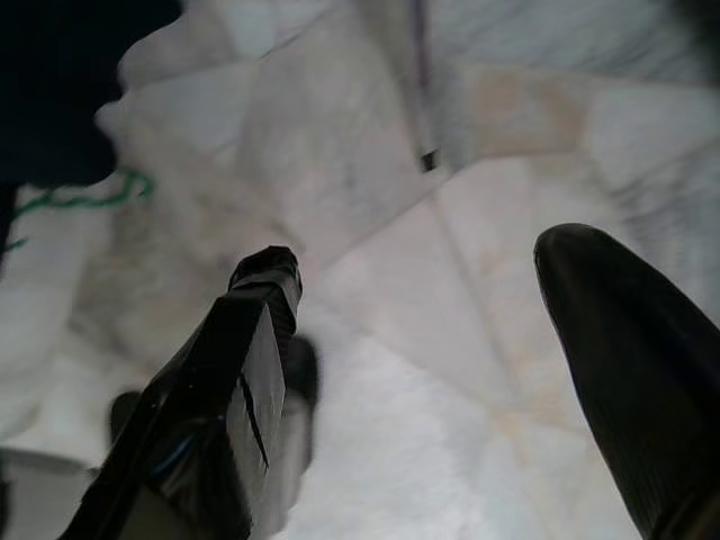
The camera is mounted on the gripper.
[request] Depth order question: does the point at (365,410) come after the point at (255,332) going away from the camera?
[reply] Yep
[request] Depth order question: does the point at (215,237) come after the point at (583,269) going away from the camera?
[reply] Yep
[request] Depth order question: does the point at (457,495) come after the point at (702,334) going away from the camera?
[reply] Yep
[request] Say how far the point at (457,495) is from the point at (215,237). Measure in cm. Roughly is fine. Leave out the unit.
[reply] 49
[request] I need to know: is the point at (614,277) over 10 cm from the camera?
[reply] Nope
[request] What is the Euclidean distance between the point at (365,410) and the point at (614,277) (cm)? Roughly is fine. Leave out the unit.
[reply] 59
